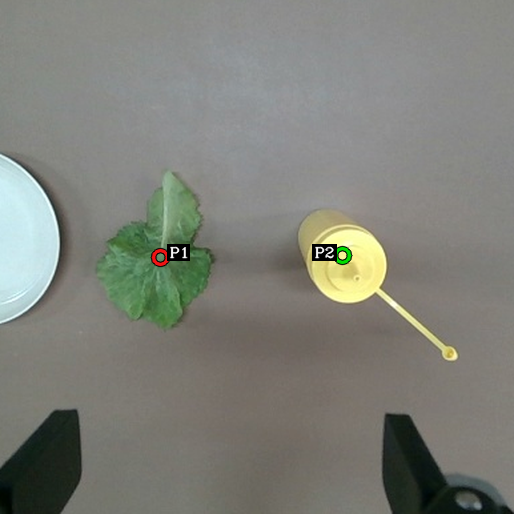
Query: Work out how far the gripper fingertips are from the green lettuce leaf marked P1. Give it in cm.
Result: 41.1 centimeters
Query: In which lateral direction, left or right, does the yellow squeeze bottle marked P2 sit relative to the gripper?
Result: right
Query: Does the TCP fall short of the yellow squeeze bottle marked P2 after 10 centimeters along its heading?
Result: yes
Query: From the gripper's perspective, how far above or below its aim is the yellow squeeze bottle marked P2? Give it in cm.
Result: up: 1.9 centimeters
